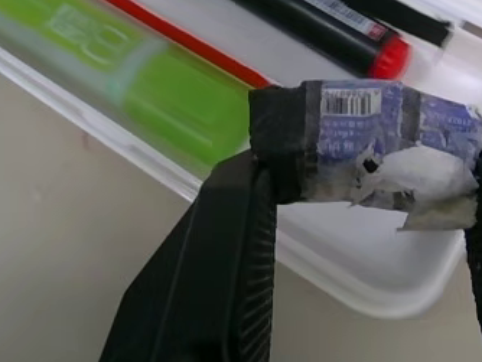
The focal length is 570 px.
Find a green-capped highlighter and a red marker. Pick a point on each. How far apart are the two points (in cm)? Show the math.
Green-capped highlighter: pixel (175, 98), depth ≈ 16.4 cm
Red marker: pixel (361, 43), depth ≈ 17.0 cm
Offset in the image plane ≈ 5.6 cm
Depth offset = 17.0 - 16.4 = 0.6 cm
Straight-line distance = sqrt(offset in the image plane^2 + depth offset^2) = sqrt(5.6^2 + 0.6^2) = 5.6 cm
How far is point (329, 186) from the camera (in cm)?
8.6
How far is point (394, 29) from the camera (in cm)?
18.0
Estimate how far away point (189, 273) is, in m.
0.064
